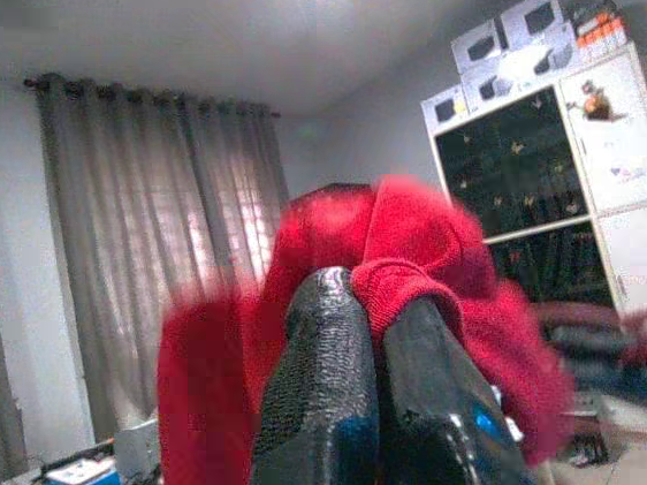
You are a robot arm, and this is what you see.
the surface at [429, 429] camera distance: 2.2in.
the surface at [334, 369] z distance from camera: 2.5in.
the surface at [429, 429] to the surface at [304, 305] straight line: 1.1in.
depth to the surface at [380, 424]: 2.4in.
